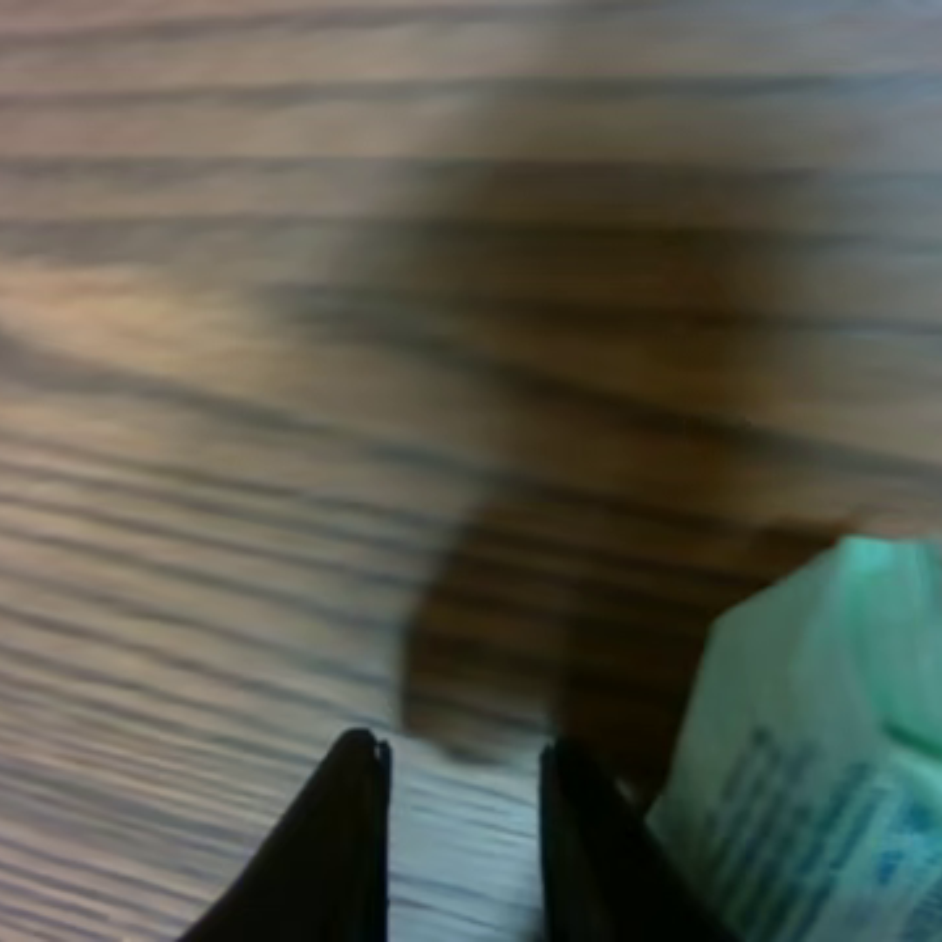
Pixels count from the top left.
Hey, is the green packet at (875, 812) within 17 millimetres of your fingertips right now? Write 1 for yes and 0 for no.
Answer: 0
